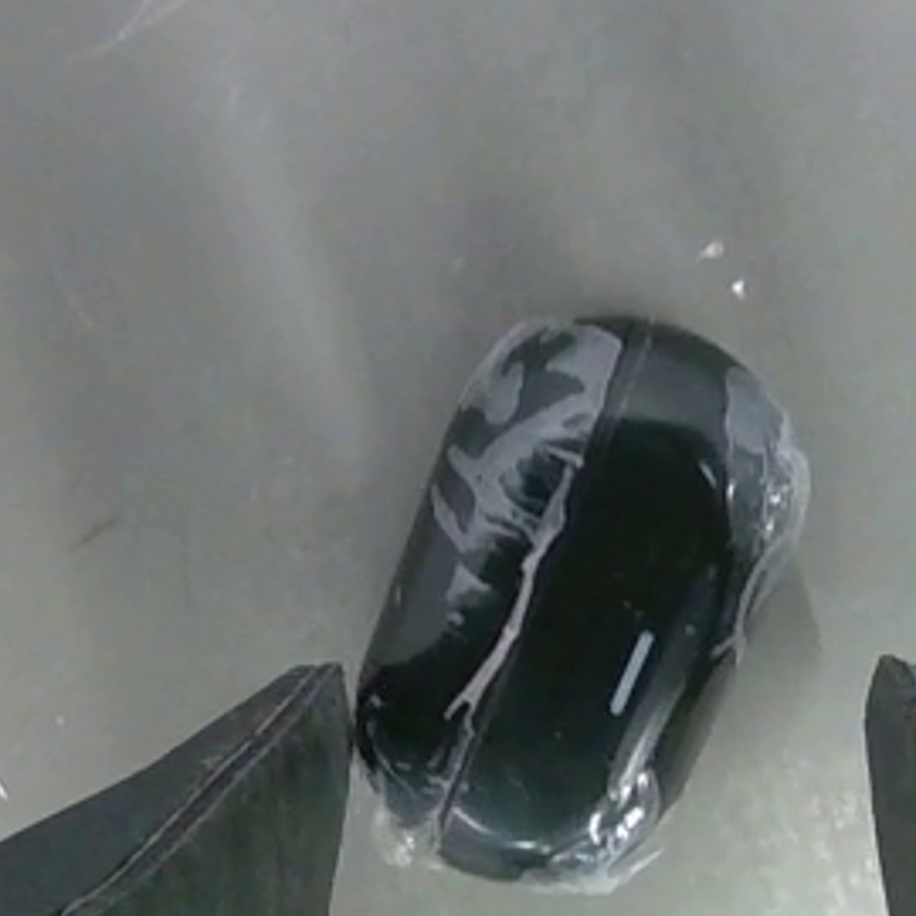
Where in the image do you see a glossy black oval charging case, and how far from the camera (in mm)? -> (x=578, y=592), 144 mm
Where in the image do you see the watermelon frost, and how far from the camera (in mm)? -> not in frame
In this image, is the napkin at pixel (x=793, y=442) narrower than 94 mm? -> not visible
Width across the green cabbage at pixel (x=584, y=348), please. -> not in view
